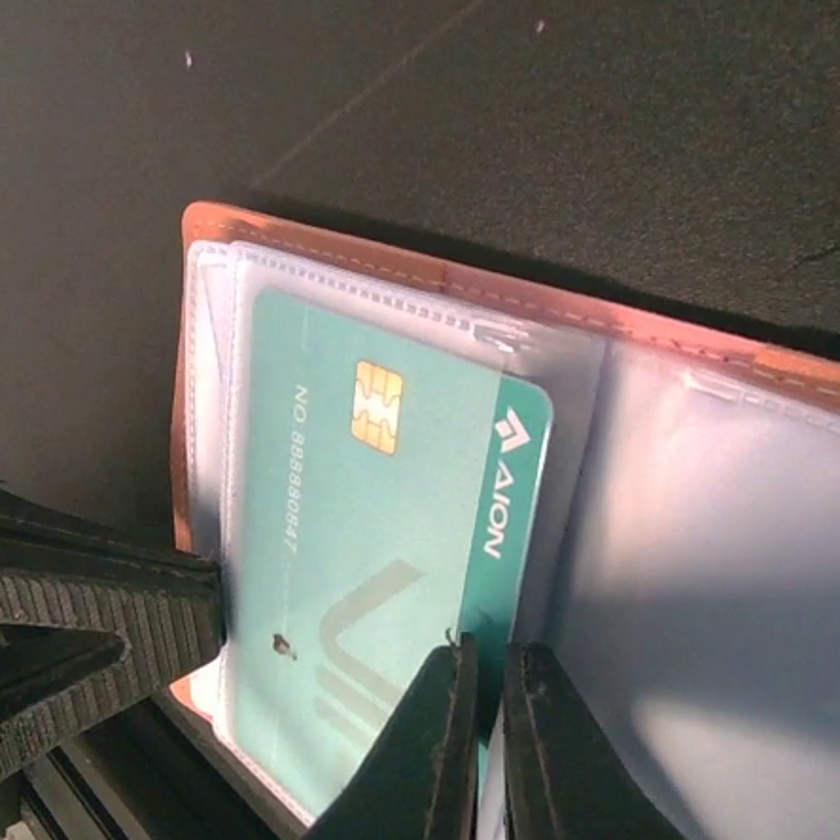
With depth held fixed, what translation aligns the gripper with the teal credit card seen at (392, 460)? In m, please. 0.013 meters left, 0.025 meters up
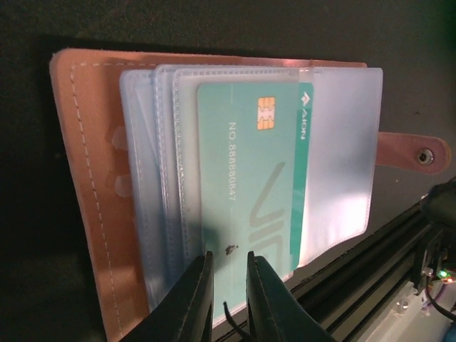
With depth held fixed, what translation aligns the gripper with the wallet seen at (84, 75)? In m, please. 0.034 meters left, 0.064 meters up
